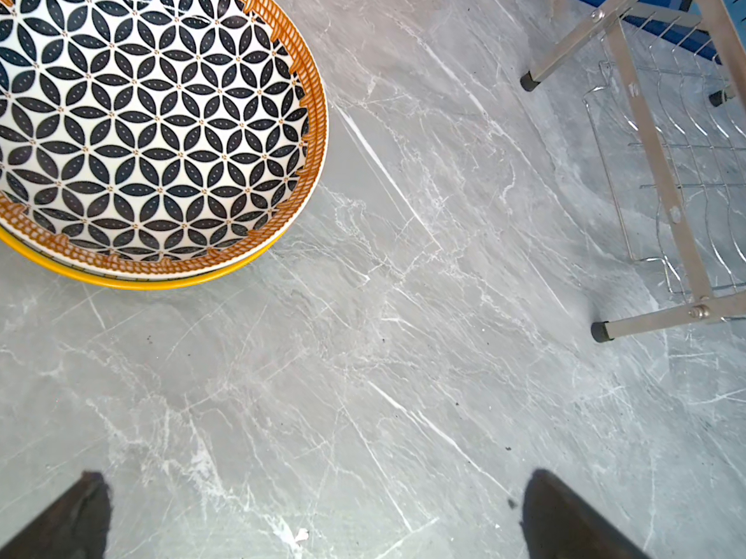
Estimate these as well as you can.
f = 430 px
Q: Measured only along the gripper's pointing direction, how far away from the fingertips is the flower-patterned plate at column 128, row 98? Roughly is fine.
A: Measured along the approach axis, the fingertips are short of the flower-patterned plate at column 128, row 98 by 22 centimeters.
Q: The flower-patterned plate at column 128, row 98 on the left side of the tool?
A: yes
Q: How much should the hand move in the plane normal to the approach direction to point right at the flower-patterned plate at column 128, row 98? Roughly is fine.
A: To line the gripper up with the flower-patterned plate at column 128, row 98 in its own frame, it should move 12 centimeters to the left and 5 centimeters up.
